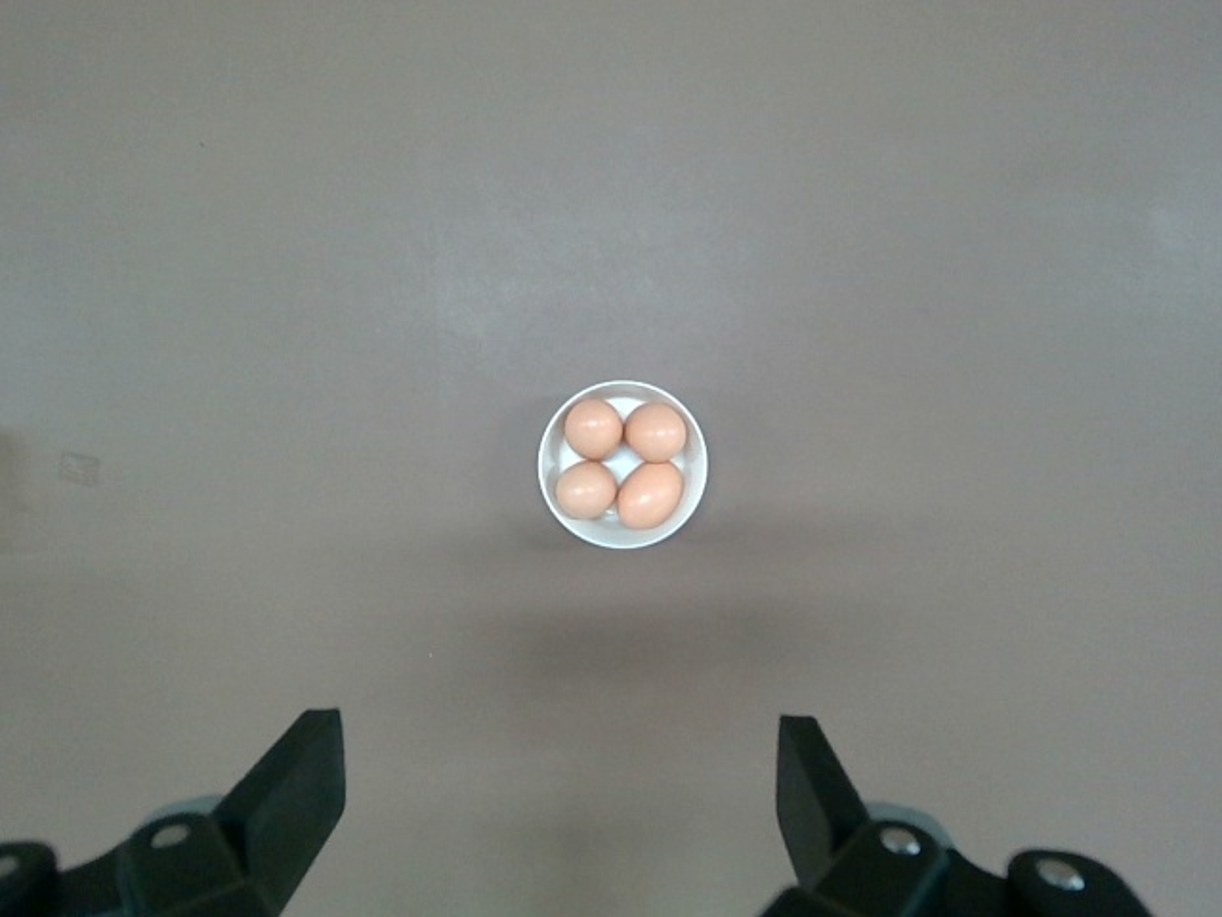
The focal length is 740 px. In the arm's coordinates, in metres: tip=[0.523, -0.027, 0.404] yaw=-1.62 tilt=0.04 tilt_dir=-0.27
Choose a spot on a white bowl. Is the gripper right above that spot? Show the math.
White bowl: at (625, 396)
Spot straight below the gripper: (591, 507)
Offset right in the image ≈ 0.025 m
Offset up in the image ≈ 0.078 m
Image right, in the arm's axes = (cos(yaw), sin(yaw)) = (cos(-1.62), sin(-1.62)) = (-0.049, -0.999)
Image up, in the arm's axes = (-sin(yaw), cos(yaw)) = (0.999, -0.049)
Move = offset right × image right + offset up × image up = 0.025 × (-0.049, -0.999) + 0.078 × (0.999, -0.049) = (0.077, -0.029) m
Goal = tip + move = (0.523, -0.027) + (0.077, -0.029) = (0.600, -0.056) m
Length of the move = √(0.077² + (-0.029)²) = 0.082 m
Lined up (within 0.02 m)? 0.082 ≥ 0.02, so no
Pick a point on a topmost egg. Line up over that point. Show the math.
Topmost egg: at (655, 430)
Spot straight below the gripper: (591, 507)
Offset right in the image ≈ 0.045 m
Offset up in the image ≈ 0.054 m
Image right, in the arm's axes = (cos(yaw), sin(yaw)) = (cos(-1.62), sin(-1.62)) = (-0.049, -0.999)
Image up, in the arm's axes = (-sin(yaw), cos(yaw)) = (0.999, -0.049)
Move = offset right × image right + offset up × image up = 0.045 × (-0.049, -0.999) + 0.054 × (0.999, -0.049) = (0.052, -0.048) m
Goal = tip + move = (0.523, -0.027) + (0.052, -0.048) = (0.575, -0.075) m
Length of the move = √(0.052² + (-0.048)²) = 0.071 m
Lined up to begin with (within 0.02 m)? 0.071 ≥ 0.02, so no
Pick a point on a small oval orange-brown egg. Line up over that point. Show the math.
Small oval orange-brown egg: at (652, 491)
Spot straight below the gripper: (591, 507)
Offset right in the image ≈ 0.044 m
Offset up in the image ≈ 0.010 m
Image right, in the arm's axes = (cos(yaw), sin(yaw)) = (cos(-1.62), sin(-1.62)) = (-0.049, -0.999)
Image up, in the arm's axes = (-sin(yaw), cos(yaw)) = (0.999, -0.049)
Move = offset right × image right + offset up × image up = 0.044 × (-0.049, -0.999) + 0.010 × (0.999, -0.049) = (0.008, -0.044) m
Goal = tip + move = (0.523, -0.027) + (0.008, -0.044) = (0.531, -0.071) m
Length of the move = √(0.008² + (-0.044)²) = 0.045 m
Lined up to begin with (within 0.02 m)? 0.045 ≥ 0.02, so no
